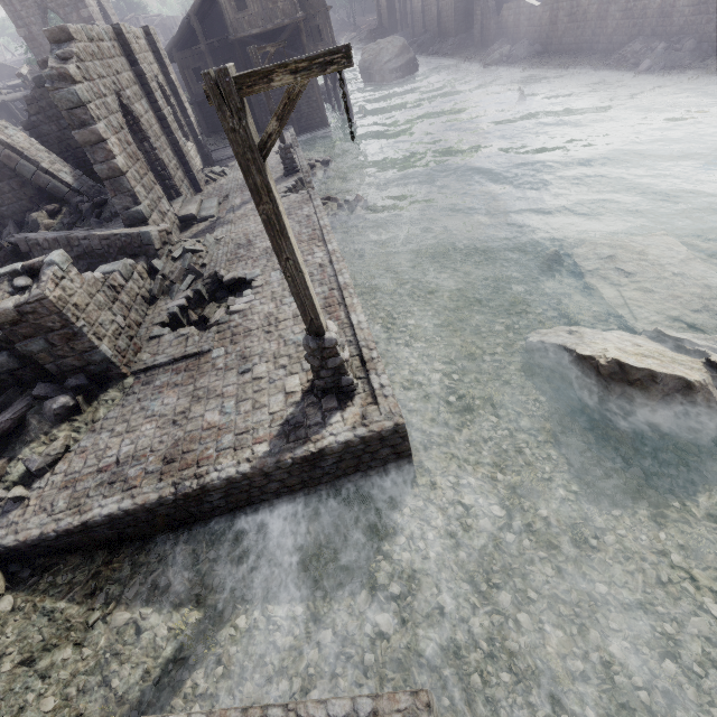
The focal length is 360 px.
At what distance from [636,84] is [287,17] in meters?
22.4

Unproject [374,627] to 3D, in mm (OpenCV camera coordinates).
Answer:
(241, 3999, 5320)

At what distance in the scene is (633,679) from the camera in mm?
4617

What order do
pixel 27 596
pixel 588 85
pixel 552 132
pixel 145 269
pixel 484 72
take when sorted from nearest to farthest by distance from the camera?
pixel 27 596
pixel 145 269
pixel 552 132
pixel 588 85
pixel 484 72

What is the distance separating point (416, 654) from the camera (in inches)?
200

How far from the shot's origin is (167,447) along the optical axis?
6648mm

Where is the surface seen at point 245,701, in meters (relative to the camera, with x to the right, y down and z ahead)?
(-1.53, 4.67, 4.87)

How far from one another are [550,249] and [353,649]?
37.4 ft

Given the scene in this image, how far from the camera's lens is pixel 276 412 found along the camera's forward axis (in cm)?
668

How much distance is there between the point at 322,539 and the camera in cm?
630

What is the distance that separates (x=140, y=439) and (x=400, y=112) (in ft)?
113

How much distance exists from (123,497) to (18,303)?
4.33m

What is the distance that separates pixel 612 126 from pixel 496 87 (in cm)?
1432

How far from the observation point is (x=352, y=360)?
276 inches

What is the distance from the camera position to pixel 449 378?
8672 millimetres

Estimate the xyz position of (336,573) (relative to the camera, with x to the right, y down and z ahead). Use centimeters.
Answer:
(-36, 353, 590)

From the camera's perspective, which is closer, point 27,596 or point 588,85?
point 27,596

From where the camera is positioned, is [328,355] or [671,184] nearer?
[328,355]

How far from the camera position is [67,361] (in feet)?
25.6

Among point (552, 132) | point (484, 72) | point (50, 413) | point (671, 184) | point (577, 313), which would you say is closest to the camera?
point (50, 413)

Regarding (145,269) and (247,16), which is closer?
(145,269)

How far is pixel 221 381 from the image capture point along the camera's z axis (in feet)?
25.1

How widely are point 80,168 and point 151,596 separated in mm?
25566
